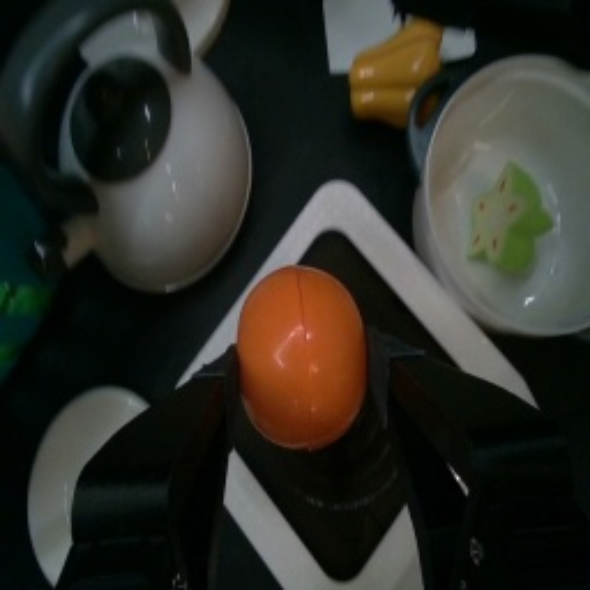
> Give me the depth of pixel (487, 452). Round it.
3 inches
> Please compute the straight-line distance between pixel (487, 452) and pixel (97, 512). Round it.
3 inches
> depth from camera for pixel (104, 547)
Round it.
3 inches
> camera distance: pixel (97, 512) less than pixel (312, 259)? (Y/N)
Y
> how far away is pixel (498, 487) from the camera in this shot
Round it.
3 inches
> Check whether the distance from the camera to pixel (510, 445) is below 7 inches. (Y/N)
Y
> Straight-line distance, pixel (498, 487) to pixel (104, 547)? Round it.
3 inches
